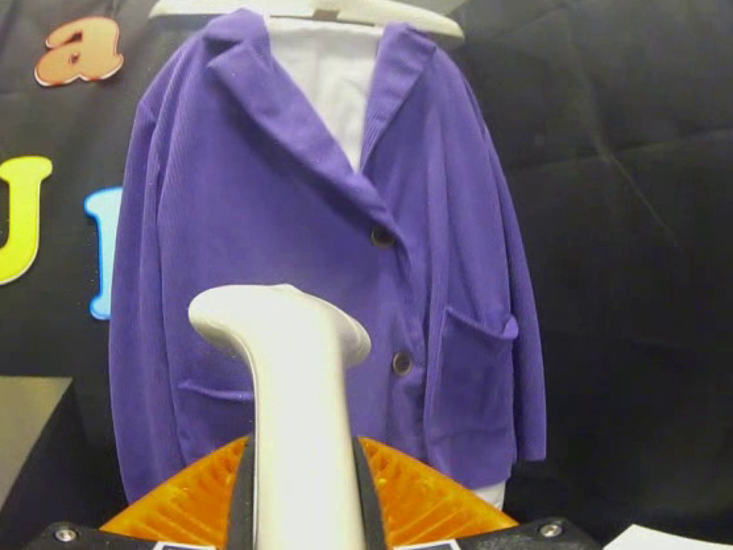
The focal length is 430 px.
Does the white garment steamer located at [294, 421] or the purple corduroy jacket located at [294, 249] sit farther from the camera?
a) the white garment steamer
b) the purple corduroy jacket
b)
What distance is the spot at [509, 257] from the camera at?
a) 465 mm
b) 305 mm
a)
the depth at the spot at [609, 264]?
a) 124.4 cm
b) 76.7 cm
b)
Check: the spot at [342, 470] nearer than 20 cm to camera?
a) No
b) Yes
b)
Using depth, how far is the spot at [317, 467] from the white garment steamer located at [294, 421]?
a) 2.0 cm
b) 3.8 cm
a)
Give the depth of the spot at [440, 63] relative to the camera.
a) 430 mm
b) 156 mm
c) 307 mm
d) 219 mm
a)
